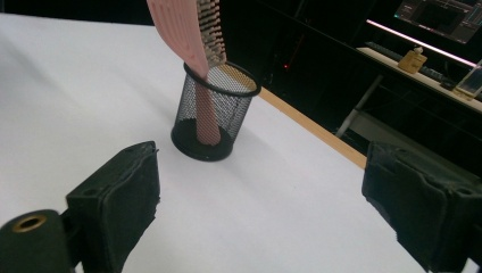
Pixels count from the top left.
Question: What is the depth value of the pink brush, in inches? Answer in a sentence.
Answer: The distance from the camera to the pink brush is 7.6 inches.

Question: What is the depth value of the brush handle at (206,121), in inches? Answer in a sentence.
Answer: The distance from the camera to the brush handle at (206,121) is 10.7 inches.

Question: The brush handle at (206,121) — how wide is it in reality, in inches? Answer in a sentence.
Answer: A gripper closing on the brush handle at (206,121) needs an opening of about 0.8 inches.

